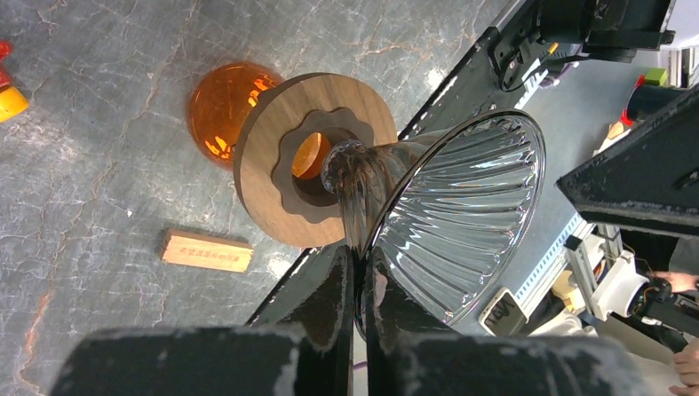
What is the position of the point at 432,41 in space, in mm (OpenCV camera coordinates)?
(87, -165, 401)

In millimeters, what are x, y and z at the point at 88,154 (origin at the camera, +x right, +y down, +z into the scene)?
(-183, -30, 275)

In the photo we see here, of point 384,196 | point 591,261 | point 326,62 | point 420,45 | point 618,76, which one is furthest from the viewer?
point 591,261

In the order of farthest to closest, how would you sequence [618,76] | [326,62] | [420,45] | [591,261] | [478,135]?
1. [591,261]
2. [618,76]
3. [420,45]
4. [326,62]
5. [478,135]

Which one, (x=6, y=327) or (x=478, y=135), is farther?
(x=6, y=327)

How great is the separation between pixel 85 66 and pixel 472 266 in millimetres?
272

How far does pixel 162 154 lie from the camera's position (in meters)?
0.300

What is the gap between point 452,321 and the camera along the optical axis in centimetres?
18.5

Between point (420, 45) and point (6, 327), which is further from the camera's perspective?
point (420, 45)

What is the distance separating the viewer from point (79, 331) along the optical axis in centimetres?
31.5

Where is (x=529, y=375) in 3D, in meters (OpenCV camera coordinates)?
(0.015, 0.014, 0.030)

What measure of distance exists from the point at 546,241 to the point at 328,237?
2.023 ft

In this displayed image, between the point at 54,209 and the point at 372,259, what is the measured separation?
0.870ft

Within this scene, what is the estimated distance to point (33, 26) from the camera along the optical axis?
237mm

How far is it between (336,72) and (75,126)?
20.5 centimetres

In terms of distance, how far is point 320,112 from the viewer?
19.9cm

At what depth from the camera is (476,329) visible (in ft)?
2.213

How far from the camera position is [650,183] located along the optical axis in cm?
12.7

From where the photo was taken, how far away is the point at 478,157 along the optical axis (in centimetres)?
17.4

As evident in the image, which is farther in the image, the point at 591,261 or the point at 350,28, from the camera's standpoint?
the point at 591,261

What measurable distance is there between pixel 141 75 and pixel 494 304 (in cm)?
62.2

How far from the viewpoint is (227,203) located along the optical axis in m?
0.344

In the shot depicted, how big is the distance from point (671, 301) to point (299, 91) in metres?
1.064
